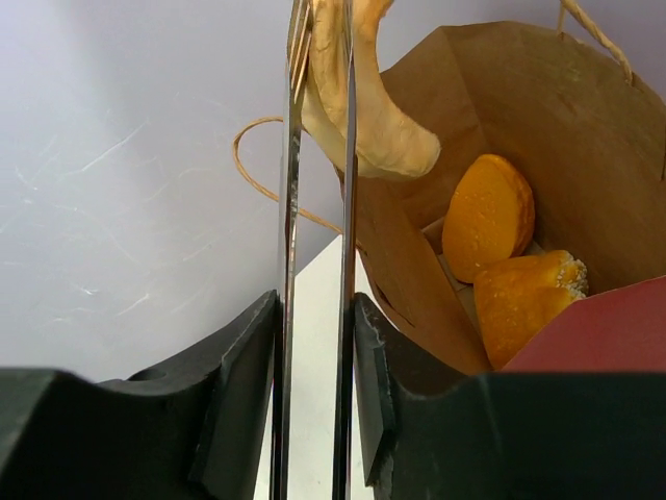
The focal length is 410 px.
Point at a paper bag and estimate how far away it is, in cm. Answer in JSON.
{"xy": [521, 93], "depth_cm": 33.7}
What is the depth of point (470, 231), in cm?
46.7
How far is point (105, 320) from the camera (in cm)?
61.9
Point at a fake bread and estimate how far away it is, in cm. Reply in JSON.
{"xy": [521, 292], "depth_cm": 34.3}
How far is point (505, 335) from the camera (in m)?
0.343
